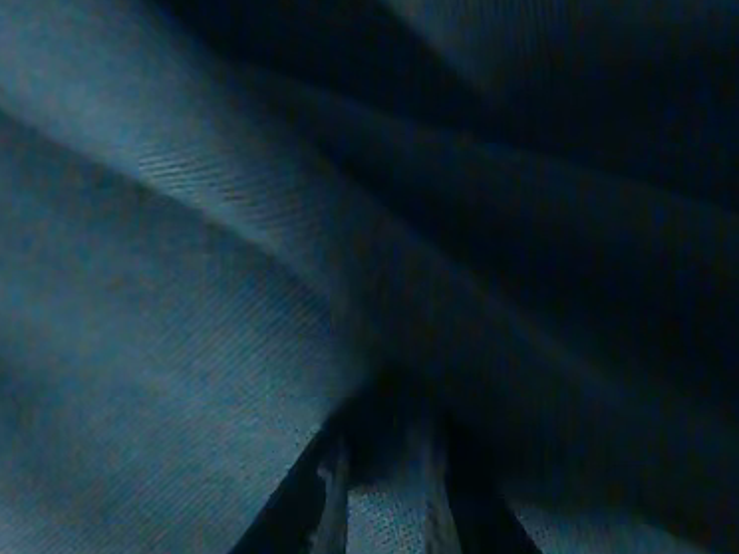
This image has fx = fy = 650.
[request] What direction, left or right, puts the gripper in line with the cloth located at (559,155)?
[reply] right
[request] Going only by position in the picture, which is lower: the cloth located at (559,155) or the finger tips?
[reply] the finger tips
